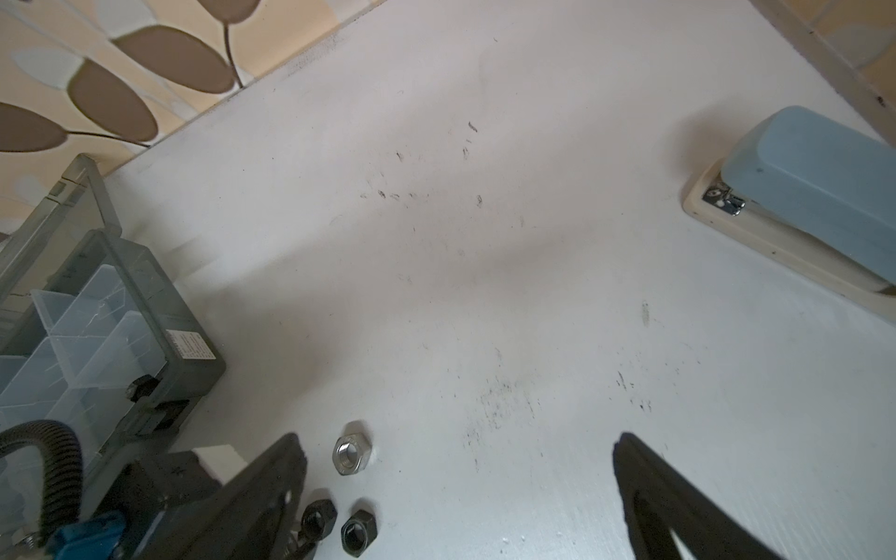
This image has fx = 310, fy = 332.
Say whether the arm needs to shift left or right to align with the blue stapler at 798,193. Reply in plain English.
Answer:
Relative to the end effector, the blue stapler at 798,193 falls on the right.
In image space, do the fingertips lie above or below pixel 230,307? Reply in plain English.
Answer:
In the photo, the fingertips are below pixel 230,307.
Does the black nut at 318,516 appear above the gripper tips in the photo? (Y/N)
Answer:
N.
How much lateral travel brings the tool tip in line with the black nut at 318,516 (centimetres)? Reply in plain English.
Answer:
Taken left-right from the claw, the black nut at 318,516 is located 10.0 centimetres left.
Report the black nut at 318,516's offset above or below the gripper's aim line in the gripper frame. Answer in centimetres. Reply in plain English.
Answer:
The up/down move of the end effector in its own frame that lines it up with the black nut at 318,516 is 15.9 centimetres down.
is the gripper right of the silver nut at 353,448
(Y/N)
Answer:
Y.
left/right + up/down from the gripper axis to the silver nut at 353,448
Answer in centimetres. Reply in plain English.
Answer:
The alignment correction needed for the silver nut at 353,448 in the tool frame is 7.9 centimetres left and 12.7 centimetres down.
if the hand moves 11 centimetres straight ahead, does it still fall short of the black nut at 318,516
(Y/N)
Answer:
N.
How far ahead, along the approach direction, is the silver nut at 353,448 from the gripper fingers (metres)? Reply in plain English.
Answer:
In the pointing direction, the distance still to close between the jaws and the silver nut at 353,448 is 0.094 metres.
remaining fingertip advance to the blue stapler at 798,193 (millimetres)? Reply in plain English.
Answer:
The remaining forward travel before the fingers are even with the blue stapler at 798,193 is 89 millimetres.
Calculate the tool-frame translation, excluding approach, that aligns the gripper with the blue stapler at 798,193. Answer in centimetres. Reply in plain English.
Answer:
To line the gripper up with the blue stapler at 798,193 in its own frame, it should move 16.3 centimetres right and 5.3 centimetres up.
